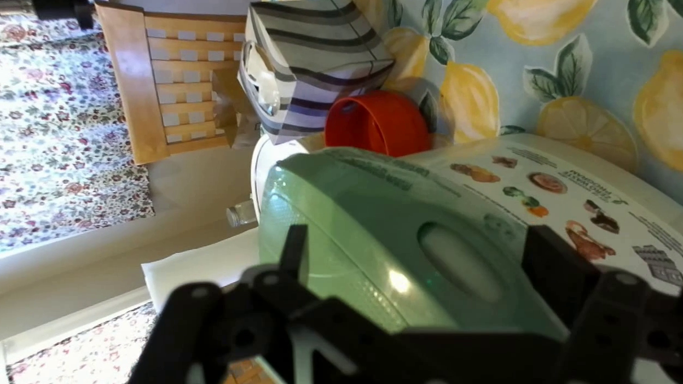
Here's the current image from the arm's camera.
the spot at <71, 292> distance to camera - 1.80 metres
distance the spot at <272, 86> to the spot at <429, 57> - 0.16 metres
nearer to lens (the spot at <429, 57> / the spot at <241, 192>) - The spot at <429, 57>
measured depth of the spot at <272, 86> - 0.41 metres
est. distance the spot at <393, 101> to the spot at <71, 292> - 1.95 metres
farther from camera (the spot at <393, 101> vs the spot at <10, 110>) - The spot at <10, 110>
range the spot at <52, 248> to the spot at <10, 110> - 0.69 metres
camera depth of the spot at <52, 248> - 1.77 metres
